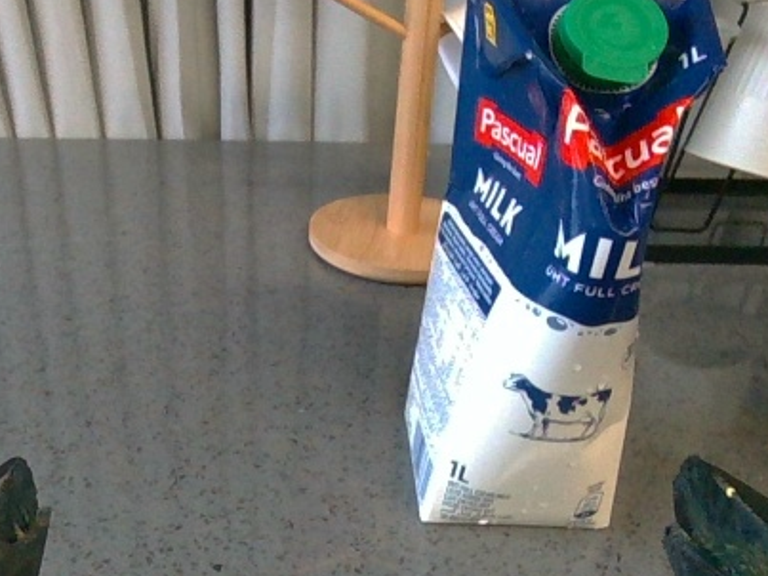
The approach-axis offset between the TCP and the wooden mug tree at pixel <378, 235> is 39.3 centimeters.
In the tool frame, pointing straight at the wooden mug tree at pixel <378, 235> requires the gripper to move down.
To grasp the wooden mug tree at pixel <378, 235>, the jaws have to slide right.
